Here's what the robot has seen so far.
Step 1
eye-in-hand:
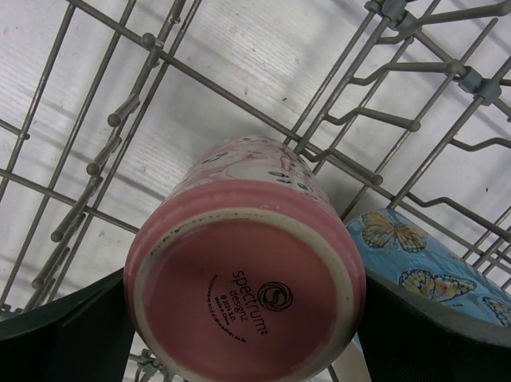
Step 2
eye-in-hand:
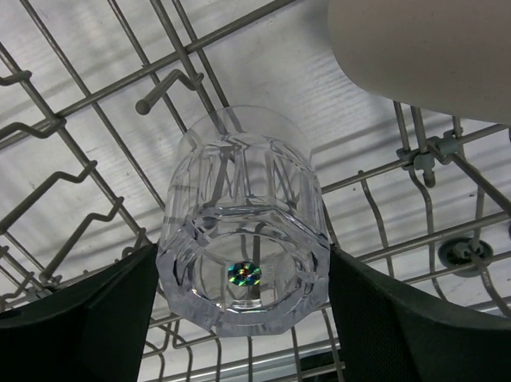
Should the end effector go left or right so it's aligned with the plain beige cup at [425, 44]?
right
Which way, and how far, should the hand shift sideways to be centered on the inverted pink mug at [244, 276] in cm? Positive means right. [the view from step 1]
+0.2
